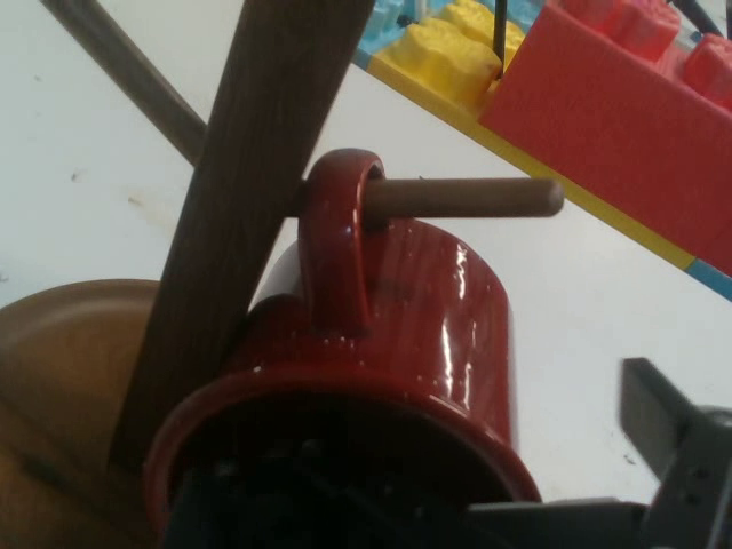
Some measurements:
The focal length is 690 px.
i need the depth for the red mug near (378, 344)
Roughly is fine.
16 centimeters.
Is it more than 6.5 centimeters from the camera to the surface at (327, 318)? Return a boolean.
True
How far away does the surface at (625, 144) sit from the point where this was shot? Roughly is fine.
75 centimeters.
